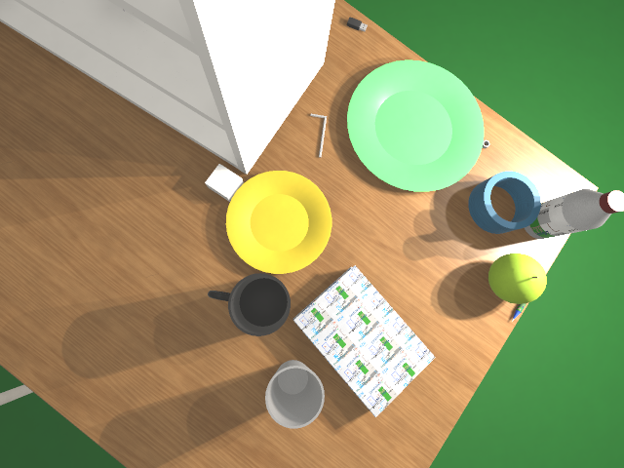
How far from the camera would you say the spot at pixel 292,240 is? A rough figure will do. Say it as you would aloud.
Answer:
fifty-seven centimetres
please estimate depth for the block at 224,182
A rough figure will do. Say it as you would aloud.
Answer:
fifty-six centimetres
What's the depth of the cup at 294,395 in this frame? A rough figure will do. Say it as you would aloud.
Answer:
fifty-three centimetres
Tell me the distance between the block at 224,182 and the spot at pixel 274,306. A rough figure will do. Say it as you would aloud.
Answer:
twenty-one centimetres
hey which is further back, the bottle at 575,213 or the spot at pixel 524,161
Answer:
the spot at pixel 524,161
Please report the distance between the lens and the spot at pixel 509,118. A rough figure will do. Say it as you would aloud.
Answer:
one hundred forty-four centimetres
